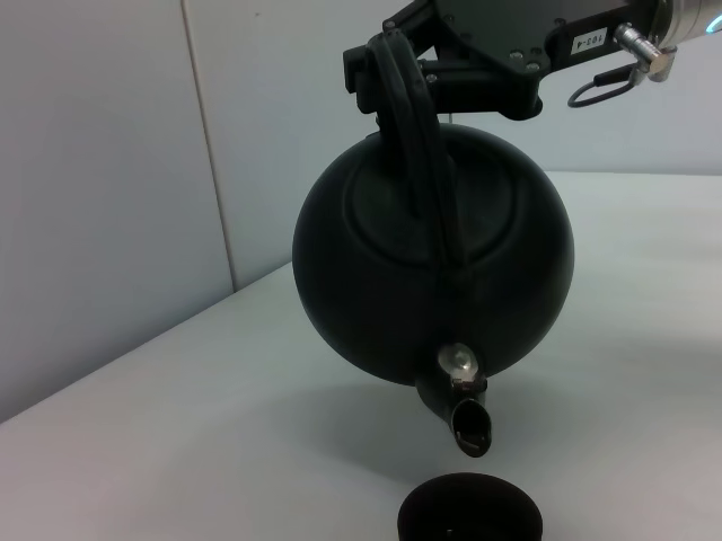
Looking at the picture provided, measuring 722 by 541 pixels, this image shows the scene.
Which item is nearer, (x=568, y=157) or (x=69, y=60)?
(x=69, y=60)

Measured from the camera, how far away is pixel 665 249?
1.771 ft

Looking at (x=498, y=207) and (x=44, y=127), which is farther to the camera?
(x=44, y=127)

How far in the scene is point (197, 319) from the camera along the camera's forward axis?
1.698 feet

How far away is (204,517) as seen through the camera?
0.307 metres

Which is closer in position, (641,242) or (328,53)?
(641,242)

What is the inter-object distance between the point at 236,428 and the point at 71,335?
0.499 ft

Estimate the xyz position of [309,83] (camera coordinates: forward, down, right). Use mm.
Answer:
(611, -168, -39)

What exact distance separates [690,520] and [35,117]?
0.399m

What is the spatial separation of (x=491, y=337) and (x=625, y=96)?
565mm

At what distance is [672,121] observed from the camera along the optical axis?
717 millimetres

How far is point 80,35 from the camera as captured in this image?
0.429m

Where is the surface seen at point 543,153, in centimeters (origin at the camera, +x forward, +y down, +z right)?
(80.0, -13.9, 22.0)

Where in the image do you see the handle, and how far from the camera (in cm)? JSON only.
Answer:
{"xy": [416, 148], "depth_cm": 23.7}

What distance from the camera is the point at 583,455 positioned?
317 mm

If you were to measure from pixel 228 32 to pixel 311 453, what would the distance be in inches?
13.27

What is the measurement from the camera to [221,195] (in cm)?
54.2

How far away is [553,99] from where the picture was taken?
2.528 feet
